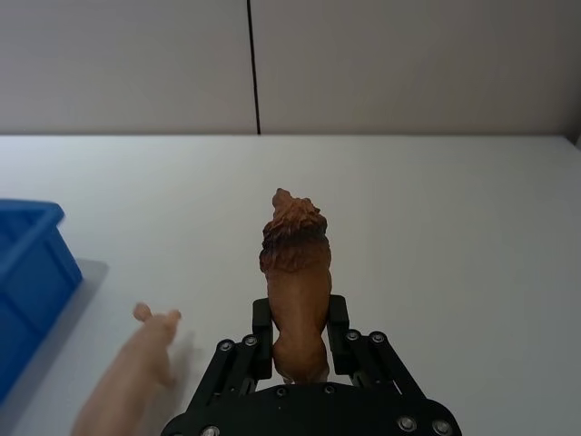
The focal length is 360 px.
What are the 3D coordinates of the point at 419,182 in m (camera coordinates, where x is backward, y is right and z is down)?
(-0.393, 0.144, -0.040)

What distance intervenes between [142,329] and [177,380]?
4.7cm

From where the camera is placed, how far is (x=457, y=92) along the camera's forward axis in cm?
43.9

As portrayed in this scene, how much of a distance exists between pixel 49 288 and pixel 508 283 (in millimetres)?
349

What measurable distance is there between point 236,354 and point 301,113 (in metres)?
0.39

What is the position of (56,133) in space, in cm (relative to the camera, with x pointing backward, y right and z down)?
(-52.8, -34.5, -12.6)

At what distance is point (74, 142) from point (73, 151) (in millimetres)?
30

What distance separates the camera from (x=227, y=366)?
13.7 centimetres

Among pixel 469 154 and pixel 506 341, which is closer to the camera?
pixel 506 341

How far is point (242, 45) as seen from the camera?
1.404ft

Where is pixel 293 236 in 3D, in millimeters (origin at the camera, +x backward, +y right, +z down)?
(-159, 2, 8)

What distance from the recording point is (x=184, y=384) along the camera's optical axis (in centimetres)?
23.0

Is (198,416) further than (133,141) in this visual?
No

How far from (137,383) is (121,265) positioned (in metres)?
0.15

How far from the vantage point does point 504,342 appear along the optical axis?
24.2 cm

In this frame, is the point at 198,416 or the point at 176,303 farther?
the point at 176,303

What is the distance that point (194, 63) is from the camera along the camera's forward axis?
445 millimetres

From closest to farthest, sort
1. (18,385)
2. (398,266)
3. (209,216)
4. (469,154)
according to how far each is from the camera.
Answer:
(18,385) < (398,266) < (209,216) < (469,154)

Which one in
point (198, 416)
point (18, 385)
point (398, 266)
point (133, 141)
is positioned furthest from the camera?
point (133, 141)

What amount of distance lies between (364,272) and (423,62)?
0.911 feet

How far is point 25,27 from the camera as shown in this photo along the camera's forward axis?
0.43m

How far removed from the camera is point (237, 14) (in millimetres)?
407

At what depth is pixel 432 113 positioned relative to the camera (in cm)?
46.0
